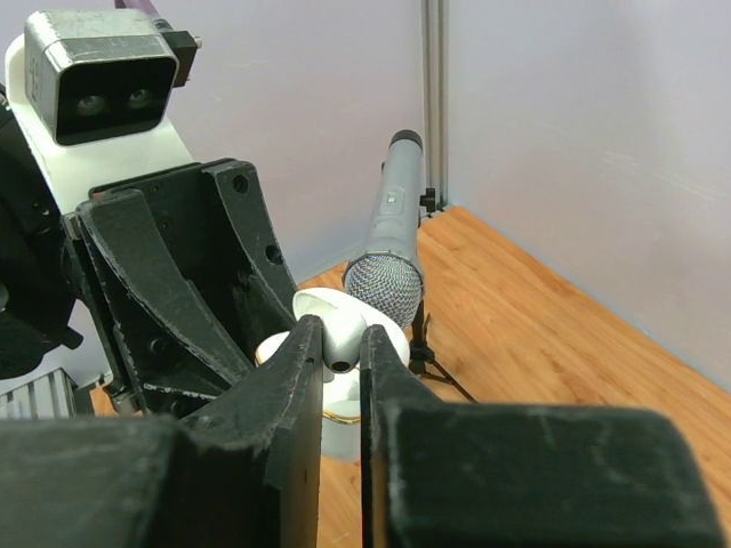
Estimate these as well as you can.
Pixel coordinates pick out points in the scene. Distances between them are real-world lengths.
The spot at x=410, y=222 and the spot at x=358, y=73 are 51.1 cm apart.
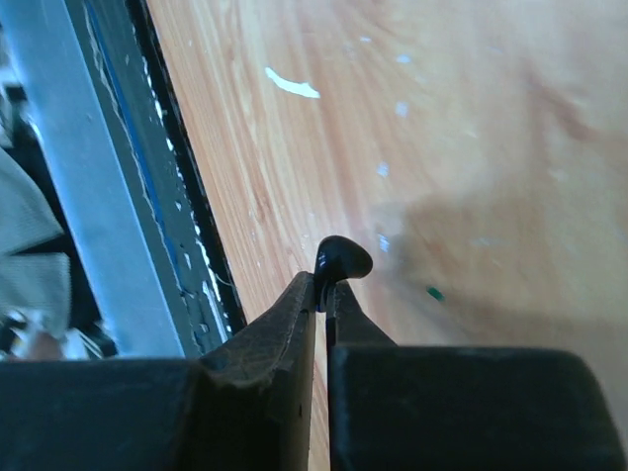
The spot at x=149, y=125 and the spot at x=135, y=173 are 6.4 cm apart.
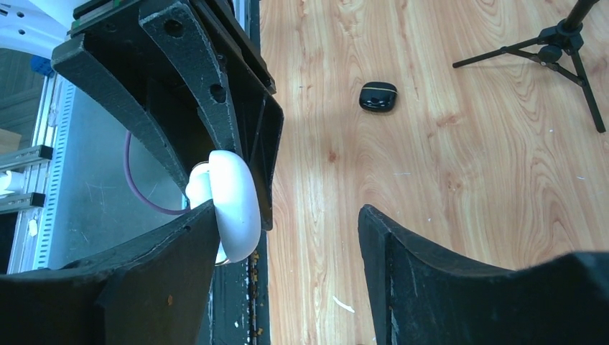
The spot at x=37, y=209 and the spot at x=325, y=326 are 68.6 cm apart.
